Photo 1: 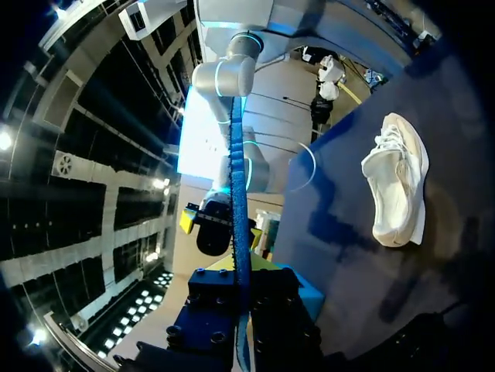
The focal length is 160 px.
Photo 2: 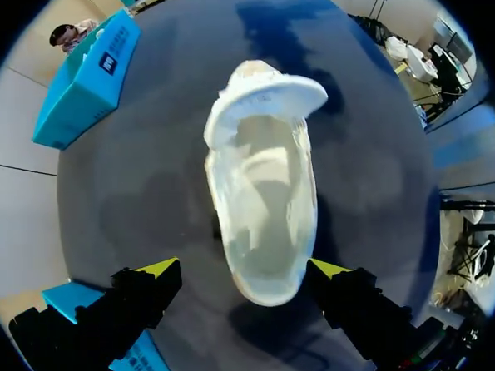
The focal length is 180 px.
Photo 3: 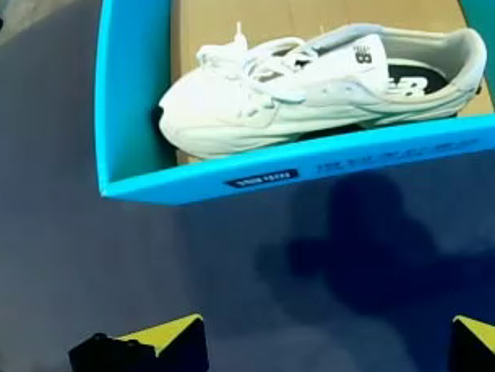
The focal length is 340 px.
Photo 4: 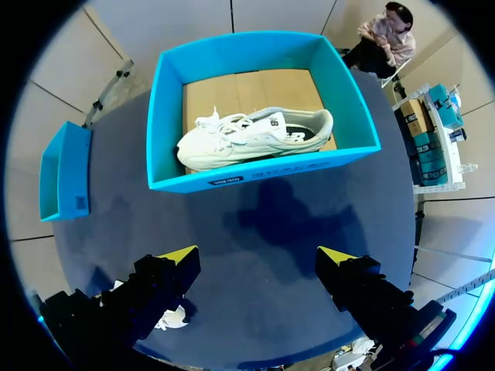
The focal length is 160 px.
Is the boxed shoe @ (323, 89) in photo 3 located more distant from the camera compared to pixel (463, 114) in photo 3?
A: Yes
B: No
B
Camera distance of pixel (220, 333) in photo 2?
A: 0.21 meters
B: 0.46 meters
A
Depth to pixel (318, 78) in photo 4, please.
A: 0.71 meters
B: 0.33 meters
B
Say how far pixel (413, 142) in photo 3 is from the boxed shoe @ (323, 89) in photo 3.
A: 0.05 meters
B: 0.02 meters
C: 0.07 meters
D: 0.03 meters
C
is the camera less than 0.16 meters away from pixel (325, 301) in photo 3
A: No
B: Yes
A
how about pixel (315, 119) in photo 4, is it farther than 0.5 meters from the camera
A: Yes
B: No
B
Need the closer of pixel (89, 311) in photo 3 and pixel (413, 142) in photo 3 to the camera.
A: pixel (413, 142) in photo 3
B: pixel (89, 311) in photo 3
A
